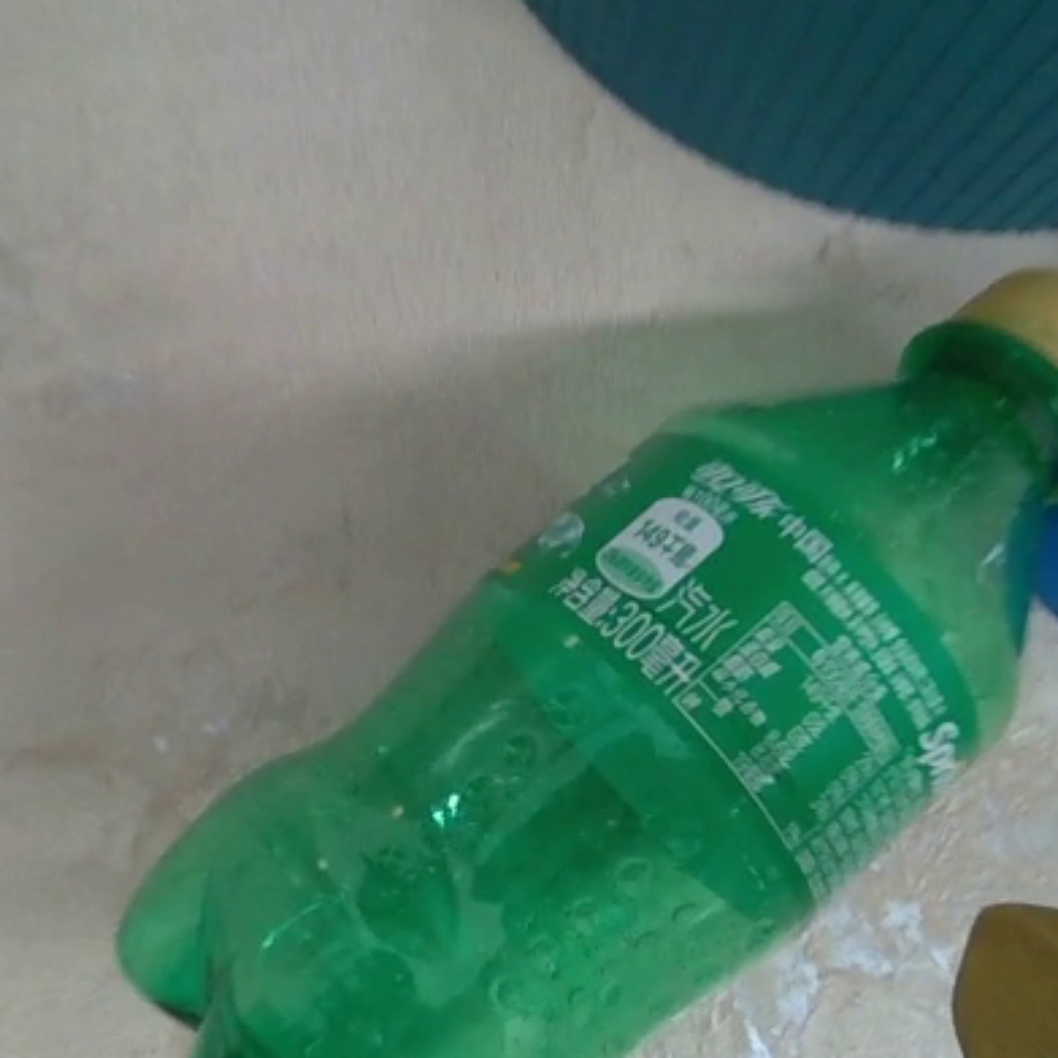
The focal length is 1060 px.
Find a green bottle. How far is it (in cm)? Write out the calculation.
Pixel: (645, 829)
Edge pixels: (505, 564), (831, 892)
Size in pixels = sqrt((831 - 505)^2 + (892 - 564)^2) = 462 px
Real size ≈ 5.4 cm
Distance = focal length * real size / size in pixels = 1060 * 5.4 / 462 = 12.4 cm
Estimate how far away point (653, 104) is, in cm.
19.3
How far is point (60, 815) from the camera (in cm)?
17.2
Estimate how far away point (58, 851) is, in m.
0.171
